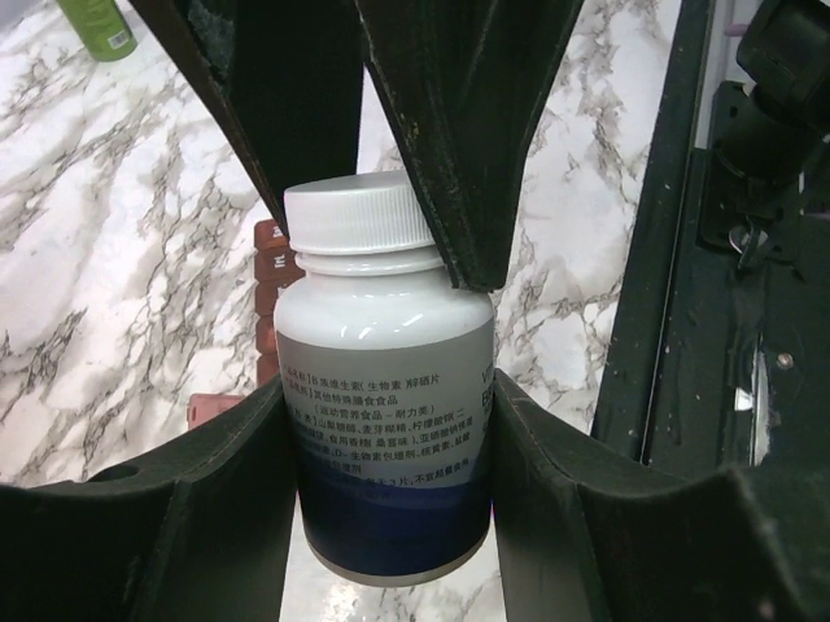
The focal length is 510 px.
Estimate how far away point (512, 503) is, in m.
0.104
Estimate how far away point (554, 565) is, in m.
0.073
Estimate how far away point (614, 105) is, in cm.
47.2
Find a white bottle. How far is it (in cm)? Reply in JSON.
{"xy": [384, 349], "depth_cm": 9.4}
